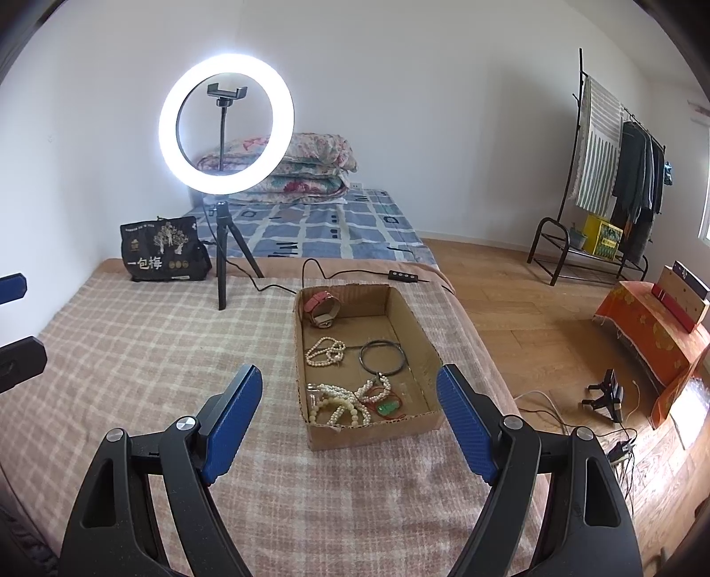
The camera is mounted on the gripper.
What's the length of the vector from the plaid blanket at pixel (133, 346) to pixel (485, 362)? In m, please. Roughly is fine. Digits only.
0.62

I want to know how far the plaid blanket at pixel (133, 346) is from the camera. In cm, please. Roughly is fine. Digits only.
37

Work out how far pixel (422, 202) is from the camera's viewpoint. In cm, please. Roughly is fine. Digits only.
168

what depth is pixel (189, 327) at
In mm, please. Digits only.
428

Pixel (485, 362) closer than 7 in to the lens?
No

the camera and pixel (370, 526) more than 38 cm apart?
No

